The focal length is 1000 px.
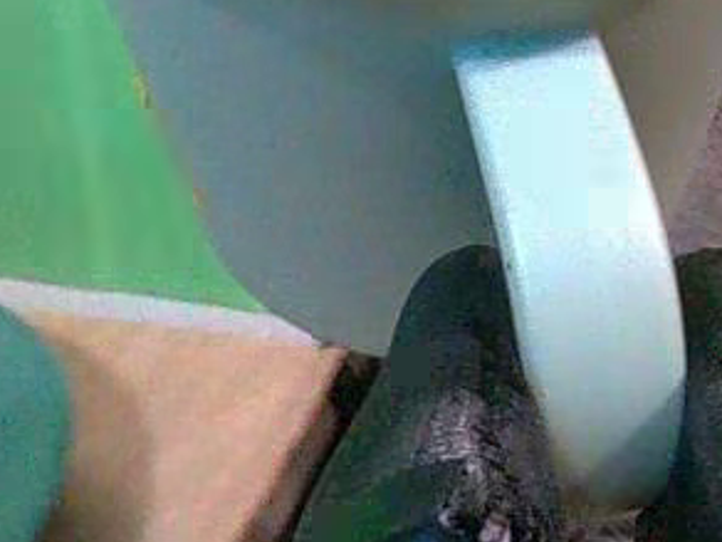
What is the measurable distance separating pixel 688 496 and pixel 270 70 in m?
0.05

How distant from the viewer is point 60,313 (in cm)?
37.7

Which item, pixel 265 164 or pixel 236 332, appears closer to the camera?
pixel 265 164

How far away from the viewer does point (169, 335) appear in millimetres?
375

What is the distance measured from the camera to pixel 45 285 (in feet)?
1.21

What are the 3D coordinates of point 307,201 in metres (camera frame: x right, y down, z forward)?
(-0.005, -0.008, 0.110)

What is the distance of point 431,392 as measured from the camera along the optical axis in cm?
7.0

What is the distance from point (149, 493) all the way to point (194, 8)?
0.26 metres

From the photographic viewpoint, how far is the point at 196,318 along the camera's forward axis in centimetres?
37.2

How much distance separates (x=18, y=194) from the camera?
0.35 m

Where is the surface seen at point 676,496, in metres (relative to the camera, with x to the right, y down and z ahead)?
(0.022, 0.016, 0.068)

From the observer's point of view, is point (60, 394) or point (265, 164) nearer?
point (265, 164)

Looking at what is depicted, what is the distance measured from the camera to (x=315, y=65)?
84mm

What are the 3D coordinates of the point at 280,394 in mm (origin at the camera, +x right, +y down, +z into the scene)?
(-26, 42, 358)

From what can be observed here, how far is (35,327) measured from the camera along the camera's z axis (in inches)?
14.77

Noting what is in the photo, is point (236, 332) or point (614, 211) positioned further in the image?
point (236, 332)

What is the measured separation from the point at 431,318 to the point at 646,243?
0.02 m

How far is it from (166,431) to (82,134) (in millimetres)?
100

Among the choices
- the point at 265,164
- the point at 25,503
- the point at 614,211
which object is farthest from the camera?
the point at 25,503

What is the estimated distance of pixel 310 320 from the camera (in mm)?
137

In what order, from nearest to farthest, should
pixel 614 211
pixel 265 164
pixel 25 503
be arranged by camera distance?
pixel 614 211 → pixel 265 164 → pixel 25 503

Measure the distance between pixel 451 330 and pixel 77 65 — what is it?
269 mm
